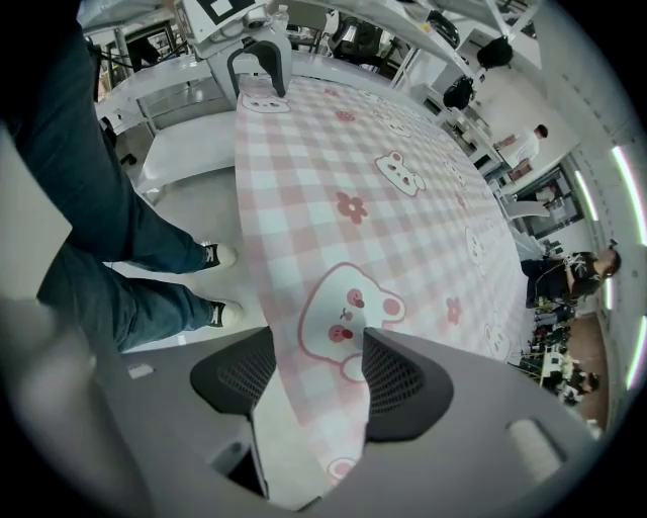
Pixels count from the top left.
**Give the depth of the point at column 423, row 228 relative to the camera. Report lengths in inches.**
6.5

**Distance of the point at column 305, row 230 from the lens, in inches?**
4.4

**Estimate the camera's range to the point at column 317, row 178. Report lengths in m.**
0.139

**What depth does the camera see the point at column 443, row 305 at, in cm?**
13.8

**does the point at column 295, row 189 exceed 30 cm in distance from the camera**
No

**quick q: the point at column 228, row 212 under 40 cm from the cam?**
No

